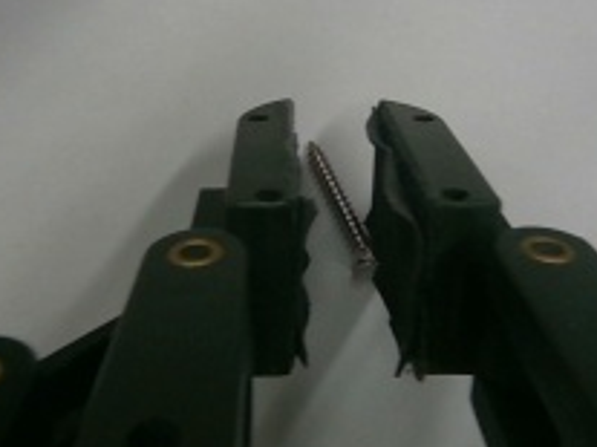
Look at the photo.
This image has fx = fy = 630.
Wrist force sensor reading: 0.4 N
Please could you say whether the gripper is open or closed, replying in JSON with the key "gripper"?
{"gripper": "open"}
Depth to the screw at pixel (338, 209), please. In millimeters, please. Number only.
109
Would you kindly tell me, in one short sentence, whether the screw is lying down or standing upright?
The screw is lying down.
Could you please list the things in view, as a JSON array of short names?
["robot gripper", "screw", "white surface"]
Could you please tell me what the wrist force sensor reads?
It reads 0.4 N.
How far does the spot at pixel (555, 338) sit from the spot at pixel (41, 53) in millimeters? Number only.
102
